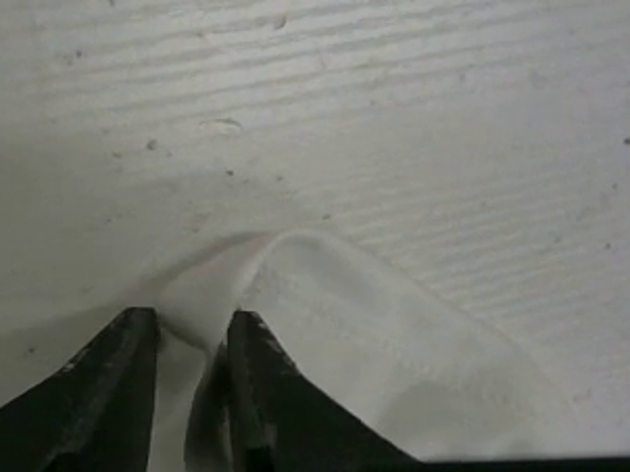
- Is pixel (578,389) farther from the camera than pixel (313,402), or is it the other way around?
- Pixel (578,389).
- Pixel (38,404) or pixel (545,161), which one's closer?
- Pixel (38,404).
- Tell me how far it is between pixel (376,115) and pixel (608,82). In millimeters, please.
- 53 millimeters.
- Tell me how far into the scene pixel (53,470) sits, measured from the camera. In millimeters, please.
- 75 millimeters.
- So how far away from us is pixel (376,115) in this picture in millimeters?
- 166 millimeters.
- Quick check: how far is pixel (53,470) from pixel (545,161) in millimeters?
- 133 millimeters.
